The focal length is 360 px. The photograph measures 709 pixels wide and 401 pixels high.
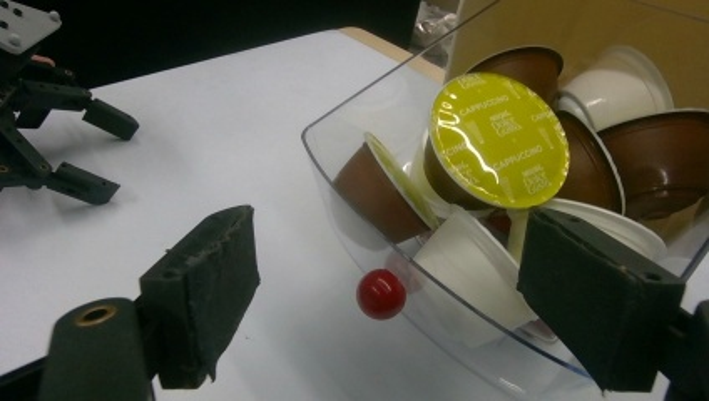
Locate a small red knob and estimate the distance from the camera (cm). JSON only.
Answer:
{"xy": [382, 293], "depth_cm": 11.6}

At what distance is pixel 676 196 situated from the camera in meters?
0.133

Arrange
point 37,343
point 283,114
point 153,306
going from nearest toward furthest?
point 153,306, point 37,343, point 283,114

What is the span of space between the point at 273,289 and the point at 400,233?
14.0 cm

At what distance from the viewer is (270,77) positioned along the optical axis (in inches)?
17.36

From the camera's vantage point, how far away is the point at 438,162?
4.45 inches

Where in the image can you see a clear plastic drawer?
(351,159)

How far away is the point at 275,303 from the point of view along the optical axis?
9.49 inches

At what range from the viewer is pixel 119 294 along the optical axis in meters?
0.235

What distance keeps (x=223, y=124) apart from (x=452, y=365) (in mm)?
301

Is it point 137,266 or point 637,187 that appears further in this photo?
point 137,266

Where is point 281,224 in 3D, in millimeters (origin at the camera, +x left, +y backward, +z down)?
(56, -286, 18)

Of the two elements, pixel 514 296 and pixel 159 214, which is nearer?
pixel 514 296

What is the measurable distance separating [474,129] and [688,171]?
0.085 m

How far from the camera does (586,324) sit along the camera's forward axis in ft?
0.233

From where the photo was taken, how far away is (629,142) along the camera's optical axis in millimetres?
140

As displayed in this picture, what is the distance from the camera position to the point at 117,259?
0.826 ft

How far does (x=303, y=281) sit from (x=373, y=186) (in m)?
0.142

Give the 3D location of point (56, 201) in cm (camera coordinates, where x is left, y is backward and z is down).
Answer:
(23.3, -28.2, 0.0)
